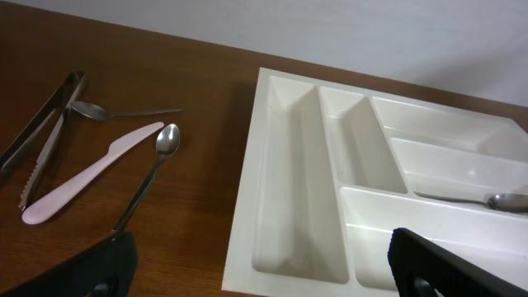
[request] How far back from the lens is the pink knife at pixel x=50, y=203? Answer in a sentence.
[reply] The depth of the pink knife is 9.2 inches.
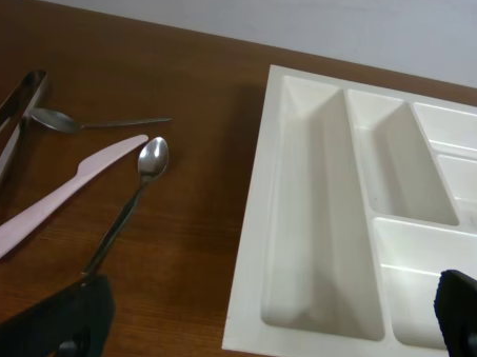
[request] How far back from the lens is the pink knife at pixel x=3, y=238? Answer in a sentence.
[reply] The depth of the pink knife is 9.2 inches.
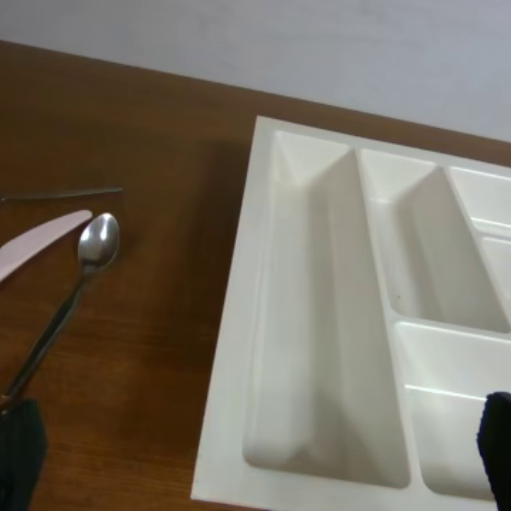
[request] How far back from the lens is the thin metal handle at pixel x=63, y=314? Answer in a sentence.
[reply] The depth of the thin metal handle at pixel x=63, y=314 is 10.9 inches.
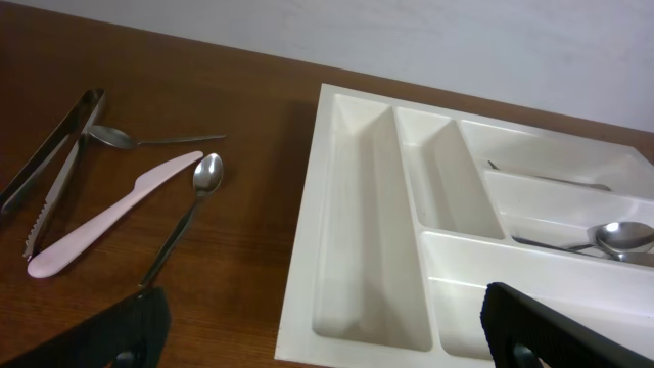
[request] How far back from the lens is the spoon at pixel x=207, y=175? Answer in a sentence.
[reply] The depth of the spoon at pixel x=207, y=175 is 12.1 inches.
